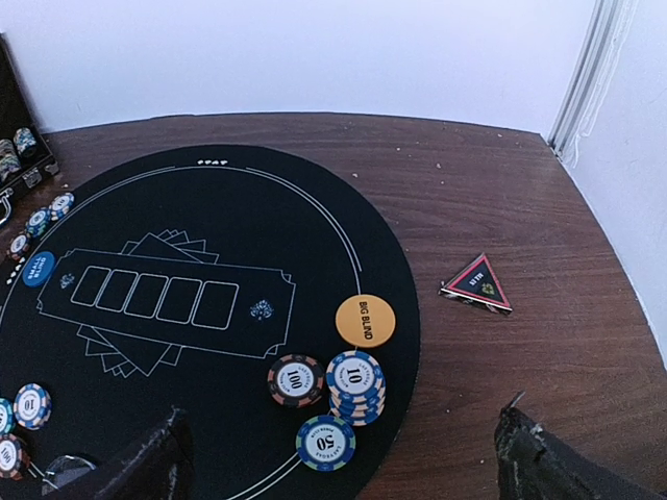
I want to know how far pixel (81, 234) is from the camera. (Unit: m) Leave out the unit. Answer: 0.336
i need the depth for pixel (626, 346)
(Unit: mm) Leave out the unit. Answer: 264
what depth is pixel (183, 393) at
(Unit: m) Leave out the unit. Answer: 0.235
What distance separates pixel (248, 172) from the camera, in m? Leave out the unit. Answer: 0.409
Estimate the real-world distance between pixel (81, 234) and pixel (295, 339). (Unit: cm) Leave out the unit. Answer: 28.5
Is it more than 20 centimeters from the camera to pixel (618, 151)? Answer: Yes
